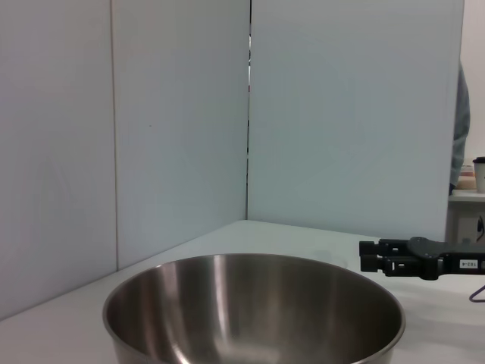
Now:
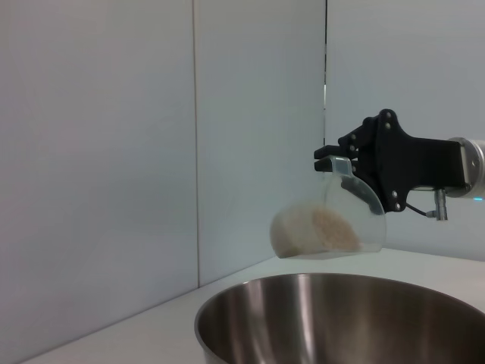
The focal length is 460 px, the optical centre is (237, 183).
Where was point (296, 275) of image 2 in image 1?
[212, 256]
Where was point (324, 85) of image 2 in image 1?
[249, 65]
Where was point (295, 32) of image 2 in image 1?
[217, 8]
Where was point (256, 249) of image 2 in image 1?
[178, 229]
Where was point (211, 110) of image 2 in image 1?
[127, 87]
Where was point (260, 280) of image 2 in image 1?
[175, 263]
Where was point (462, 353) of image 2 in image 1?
[363, 326]
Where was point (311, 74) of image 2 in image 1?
[233, 53]
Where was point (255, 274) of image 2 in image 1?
[176, 254]
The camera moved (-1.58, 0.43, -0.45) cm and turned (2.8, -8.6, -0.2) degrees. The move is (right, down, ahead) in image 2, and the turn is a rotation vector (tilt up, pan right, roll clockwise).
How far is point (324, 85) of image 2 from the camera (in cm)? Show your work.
In image 1: (249, 65)
Lens distortion: small
Corrected for the turn = (249, 65) rotated by (-2.8, 8.6, 0.2) degrees = (319, 87)
Disparity in x = 319 − 324 = -5 px, too small to triangulate
Depth by eye ≈ 95.9 cm
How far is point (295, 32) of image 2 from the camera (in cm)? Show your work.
In image 1: (217, 8)
Lens distortion: small
Corrected for the turn = (217, 8) rotated by (-2.8, 8.6, 0.2) degrees = (287, 33)
Disparity in x = 287 − 295 = -8 px, too small to triangulate
Depth by eye ≈ 85.6 cm
